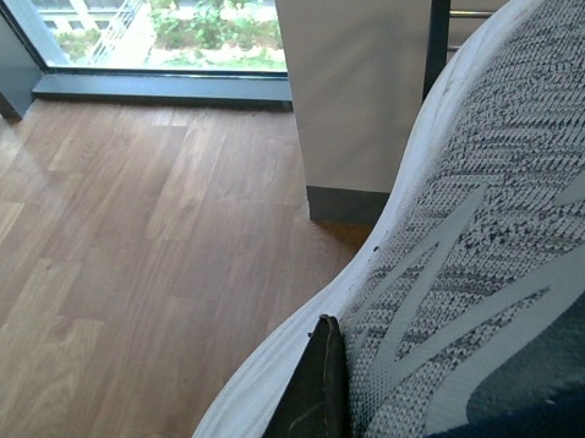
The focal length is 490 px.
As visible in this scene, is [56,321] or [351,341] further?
[56,321]

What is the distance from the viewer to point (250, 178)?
1.07 m

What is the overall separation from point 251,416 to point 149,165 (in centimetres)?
109.0

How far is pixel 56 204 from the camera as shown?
1.11m

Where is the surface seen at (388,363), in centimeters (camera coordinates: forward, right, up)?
(7.5, 1.5, -2.2)

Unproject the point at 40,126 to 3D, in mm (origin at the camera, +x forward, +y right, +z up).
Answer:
(1295, -664, 244)

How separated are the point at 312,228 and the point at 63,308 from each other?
50.7 cm

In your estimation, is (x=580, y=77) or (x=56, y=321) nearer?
(x=580, y=77)

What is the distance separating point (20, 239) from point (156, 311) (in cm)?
40.0

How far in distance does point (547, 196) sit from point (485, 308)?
25mm

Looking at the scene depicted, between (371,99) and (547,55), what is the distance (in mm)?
558

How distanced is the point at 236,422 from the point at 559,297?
8.1 centimetres

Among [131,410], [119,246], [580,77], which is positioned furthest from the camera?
[119,246]

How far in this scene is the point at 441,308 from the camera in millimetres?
76

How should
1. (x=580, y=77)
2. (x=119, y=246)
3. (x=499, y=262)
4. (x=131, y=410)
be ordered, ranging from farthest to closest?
(x=119, y=246), (x=131, y=410), (x=580, y=77), (x=499, y=262)

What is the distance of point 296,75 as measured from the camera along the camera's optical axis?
2.187 ft

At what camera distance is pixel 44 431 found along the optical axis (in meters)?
0.80

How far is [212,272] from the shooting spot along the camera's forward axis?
93.5 centimetres

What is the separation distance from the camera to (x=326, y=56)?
24.59 inches

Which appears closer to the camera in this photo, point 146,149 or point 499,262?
point 499,262

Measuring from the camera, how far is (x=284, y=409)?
7.3 cm

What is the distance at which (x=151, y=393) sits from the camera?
2.661 ft

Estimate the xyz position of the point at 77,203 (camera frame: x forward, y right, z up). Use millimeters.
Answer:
(1106, -484, 34)
